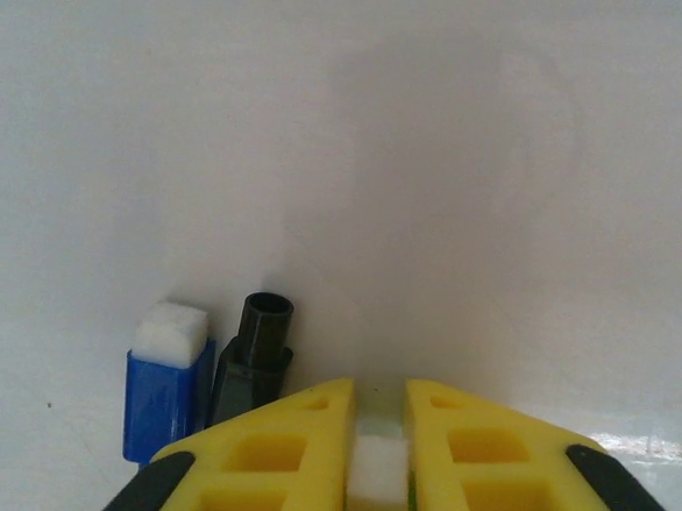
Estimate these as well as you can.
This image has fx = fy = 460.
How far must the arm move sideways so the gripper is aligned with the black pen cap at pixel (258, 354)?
2.2 cm to the left.
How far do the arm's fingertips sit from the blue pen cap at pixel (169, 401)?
4.1 cm.
